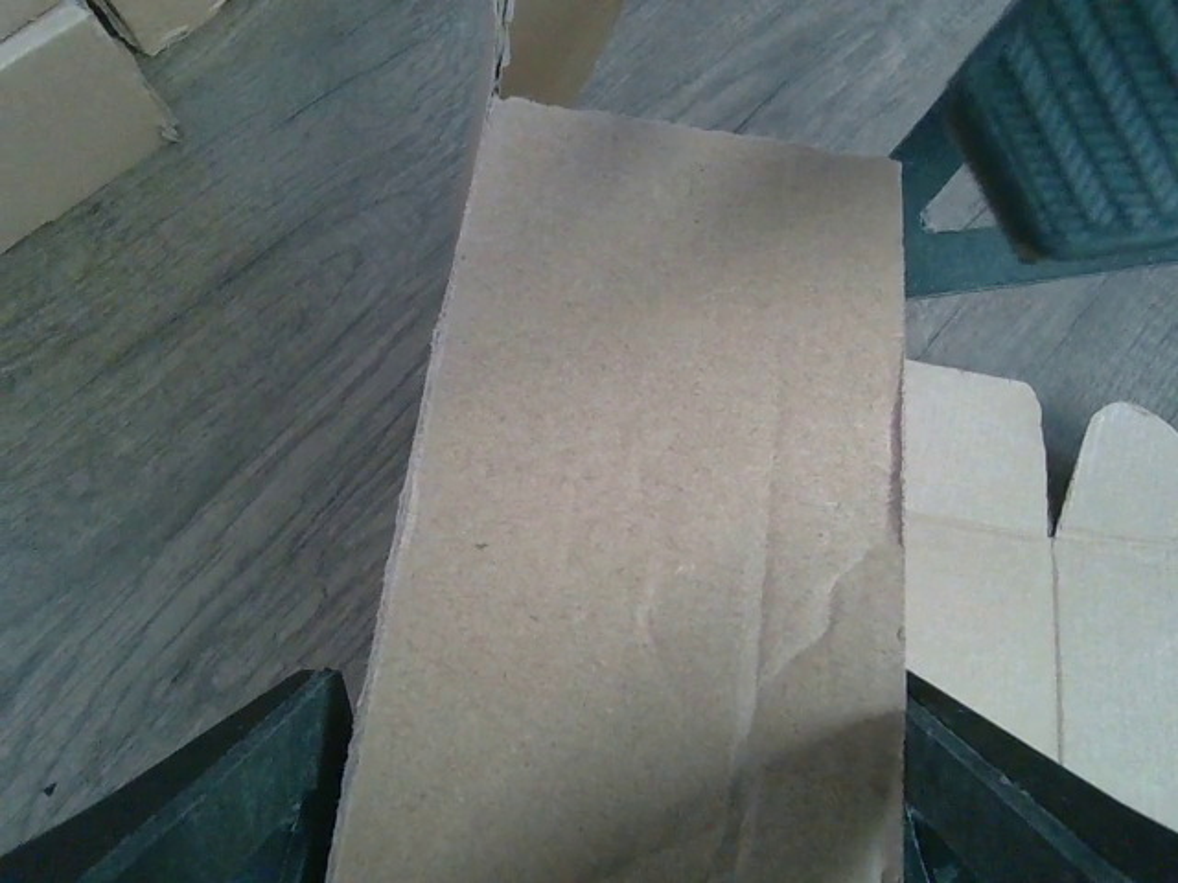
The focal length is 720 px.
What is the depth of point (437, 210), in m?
0.298
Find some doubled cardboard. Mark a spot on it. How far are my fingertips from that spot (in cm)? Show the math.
Where the fingertips would meet: at (601, 710), depth ≈ 9.5 cm
Doubled cardboard: at (635, 672), depth ≈ 8.0 cm
Forward = object depth - fingertip depth = 8.0 - 9.5 = -1.5 cm
Right of the fingertips ≈ 0.4 cm
Down from the fingertips ≈ -1.0 cm
Straight-line distance = sqrt(forward^2 + right^2 + down^2) = sqrt((-1.5)^2 + 0.4^2 + (-1.0)^2) = 1.8 cm
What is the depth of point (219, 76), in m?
0.309
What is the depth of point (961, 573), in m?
0.270
